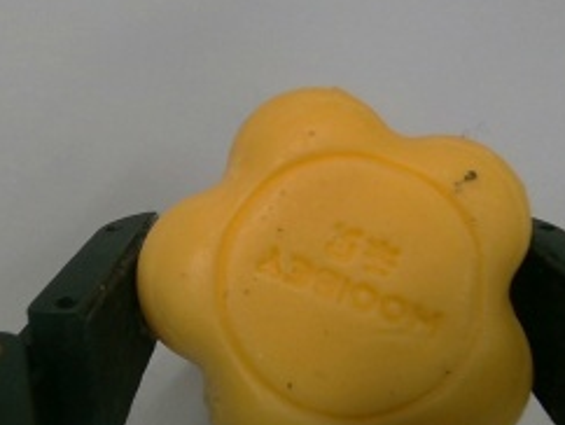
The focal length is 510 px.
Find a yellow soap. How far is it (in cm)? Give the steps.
Position in the image: (328, 269)
Edges: (156, 332), (528, 233)
Apparent size = √((528 - 156)² + (332 - 233)²) = 385 px
True size ≈ 5.6 cm
Distance from the camera = focal length × true size / apparent size = 510 × 5.6 / 385 = 7.4 cm
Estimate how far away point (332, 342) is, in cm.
6.8
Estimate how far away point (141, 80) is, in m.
0.173
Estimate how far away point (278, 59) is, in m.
0.177
